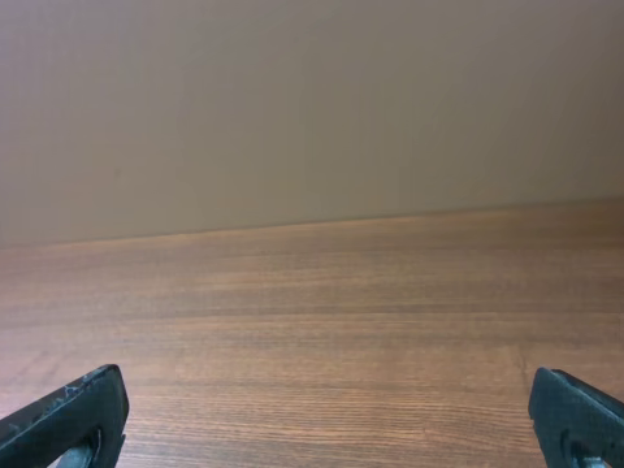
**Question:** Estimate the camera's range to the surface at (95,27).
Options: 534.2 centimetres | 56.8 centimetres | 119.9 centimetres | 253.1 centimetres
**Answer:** 56.8 centimetres

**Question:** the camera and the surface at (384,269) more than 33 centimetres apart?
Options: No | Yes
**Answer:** Yes

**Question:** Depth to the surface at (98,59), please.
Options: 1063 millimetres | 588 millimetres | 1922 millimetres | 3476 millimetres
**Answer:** 588 millimetres

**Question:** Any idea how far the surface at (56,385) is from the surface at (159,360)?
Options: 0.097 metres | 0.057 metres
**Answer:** 0.097 metres

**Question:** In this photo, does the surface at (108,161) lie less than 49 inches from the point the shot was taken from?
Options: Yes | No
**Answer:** Yes

